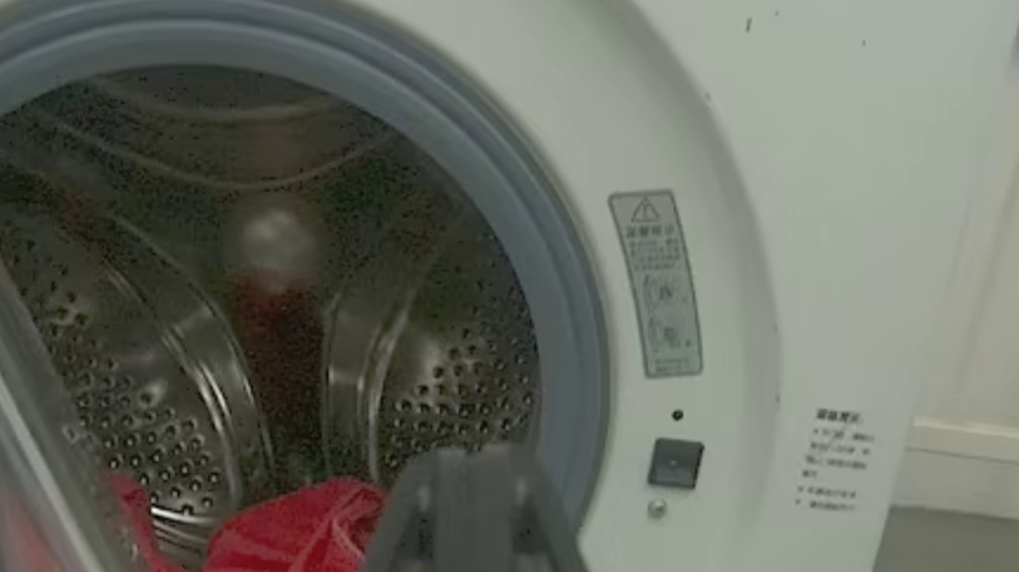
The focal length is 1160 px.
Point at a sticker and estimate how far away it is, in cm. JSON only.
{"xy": [653, 244], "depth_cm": 47.2}
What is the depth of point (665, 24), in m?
0.436
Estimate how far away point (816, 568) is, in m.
0.494
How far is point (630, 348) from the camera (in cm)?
48.4
